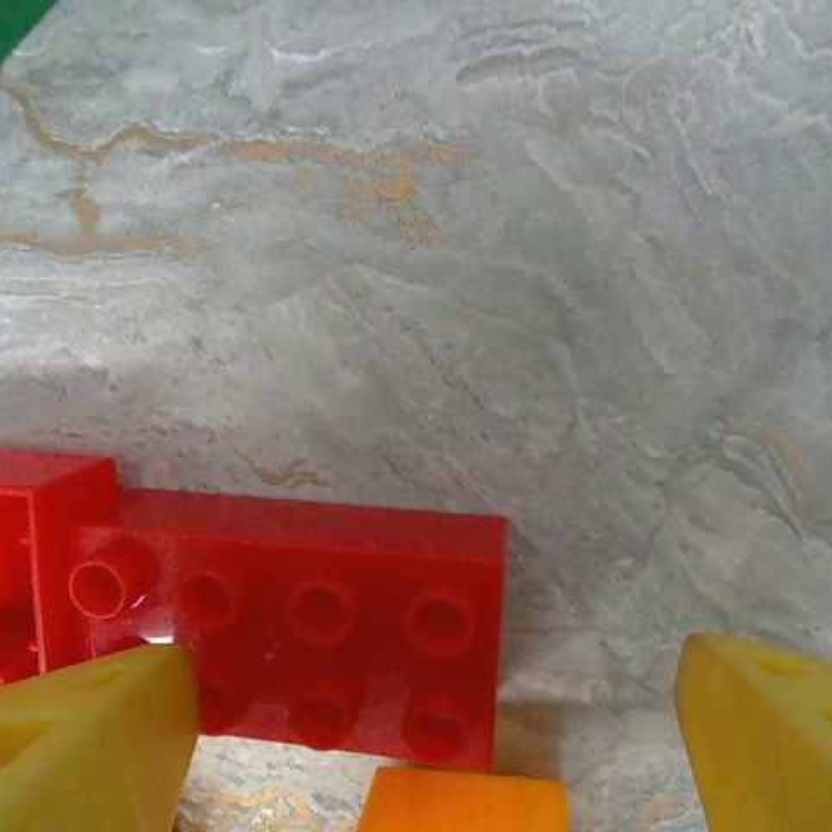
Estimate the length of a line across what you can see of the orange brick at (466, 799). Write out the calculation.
True span ≈ 3.1 cm
Opposite edges: (368, 799), (565, 799)
Span in pixels = 565 − 368 = 197 px
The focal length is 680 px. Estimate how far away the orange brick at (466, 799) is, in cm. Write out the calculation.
Depth = focal length × true span ÷ span in pixels = 680 × 3.1 ÷ 197 = 10.7 cm
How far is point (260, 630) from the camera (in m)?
0.097
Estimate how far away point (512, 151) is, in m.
0.098
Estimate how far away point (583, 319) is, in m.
0.101
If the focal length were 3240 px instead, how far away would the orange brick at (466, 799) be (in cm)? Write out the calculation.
Depth = focal length × true span ÷ span in pixels = 3240 × 3.1 ÷ 197 = 51.0 cm
